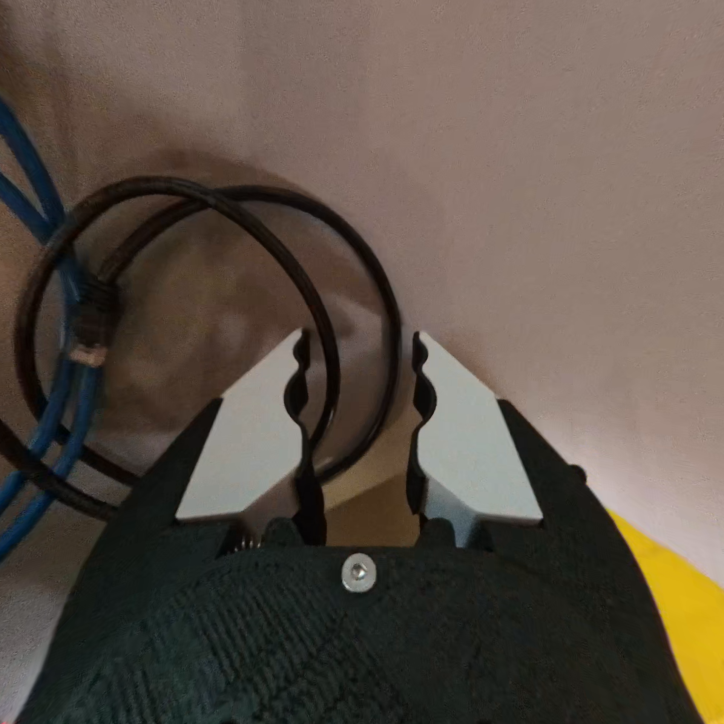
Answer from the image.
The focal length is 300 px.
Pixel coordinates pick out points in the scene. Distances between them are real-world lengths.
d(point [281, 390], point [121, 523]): 4.8 centimetres.
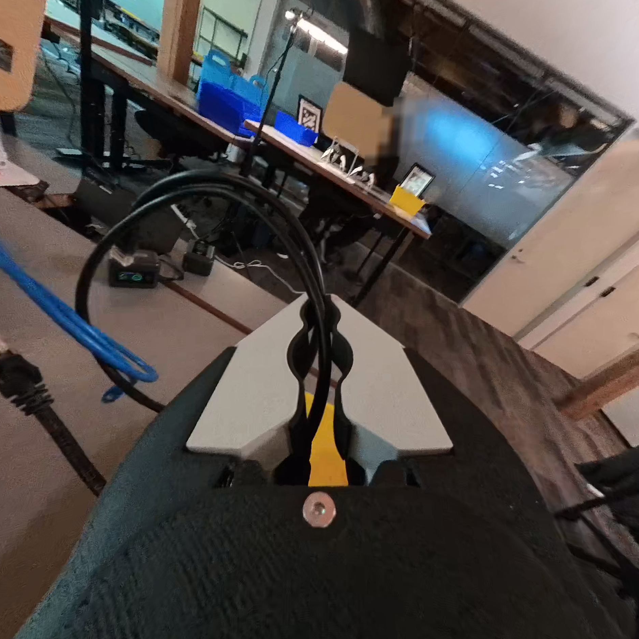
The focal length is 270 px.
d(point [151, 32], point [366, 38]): 368.8 centimetres.
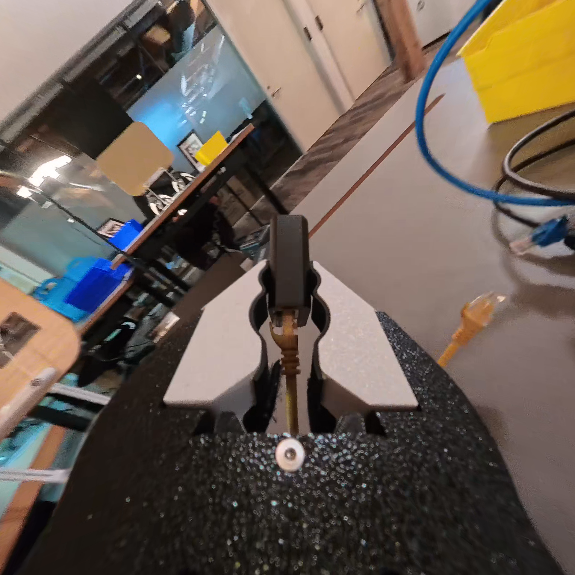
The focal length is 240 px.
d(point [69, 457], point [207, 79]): 444.8 centimetres.
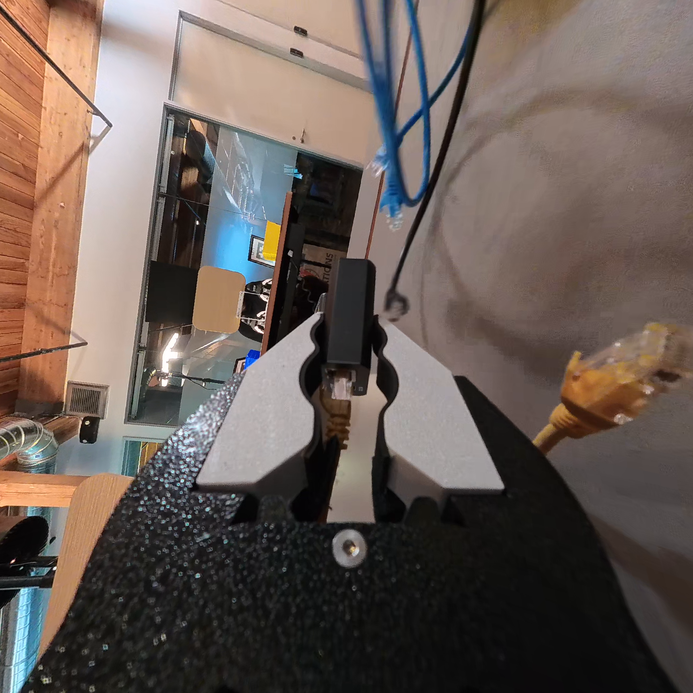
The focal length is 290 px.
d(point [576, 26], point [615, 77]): 5.1 centimetres.
